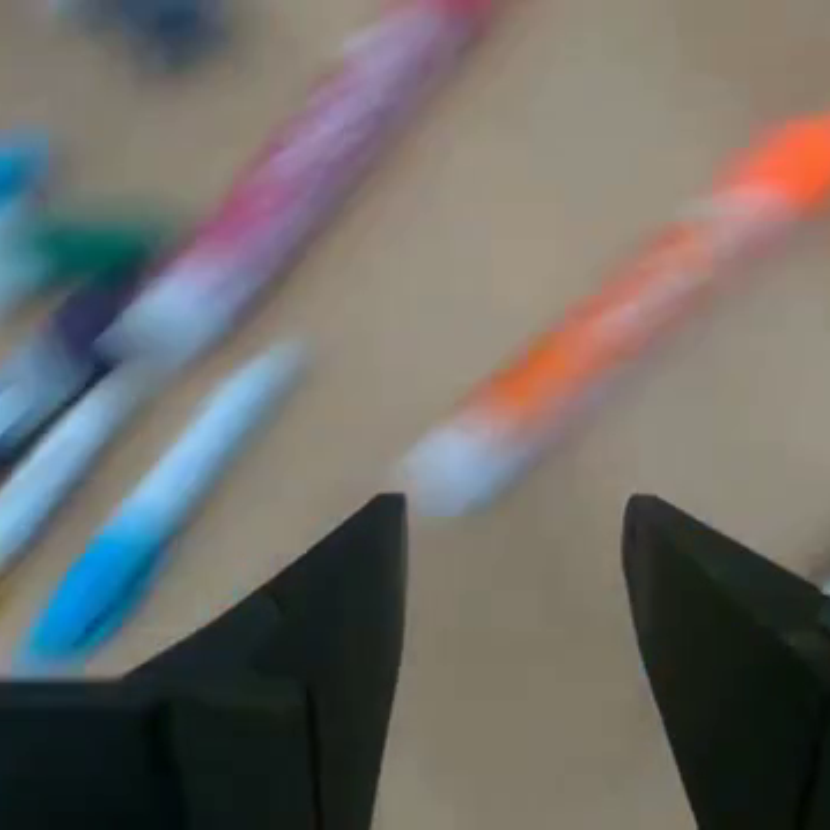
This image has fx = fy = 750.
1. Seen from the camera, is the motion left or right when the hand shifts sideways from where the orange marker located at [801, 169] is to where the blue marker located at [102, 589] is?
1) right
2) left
2) left
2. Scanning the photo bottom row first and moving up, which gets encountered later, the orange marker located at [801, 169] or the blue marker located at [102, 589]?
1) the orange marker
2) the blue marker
1) the orange marker
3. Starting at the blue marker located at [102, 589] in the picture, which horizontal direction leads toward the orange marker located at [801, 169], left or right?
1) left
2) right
2) right
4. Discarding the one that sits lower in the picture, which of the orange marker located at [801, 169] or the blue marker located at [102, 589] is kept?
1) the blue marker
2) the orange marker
2) the orange marker
